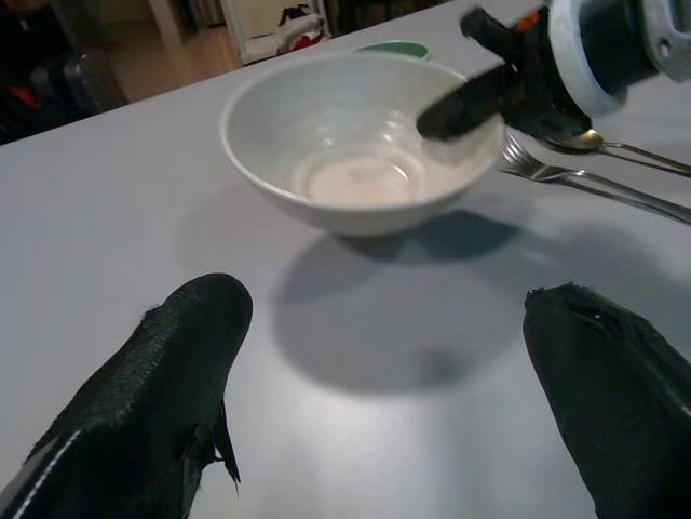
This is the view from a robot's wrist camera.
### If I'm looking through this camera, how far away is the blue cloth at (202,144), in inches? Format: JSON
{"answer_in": null}

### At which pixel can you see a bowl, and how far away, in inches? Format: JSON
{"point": [346, 146], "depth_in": 12.3}

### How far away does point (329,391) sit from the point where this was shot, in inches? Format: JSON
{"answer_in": 8.8}

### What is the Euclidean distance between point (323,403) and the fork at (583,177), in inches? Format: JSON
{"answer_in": 10.2}

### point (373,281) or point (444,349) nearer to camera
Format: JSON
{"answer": "point (444,349)"}

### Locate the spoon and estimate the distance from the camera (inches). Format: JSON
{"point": [621, 150], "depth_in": 13.8}

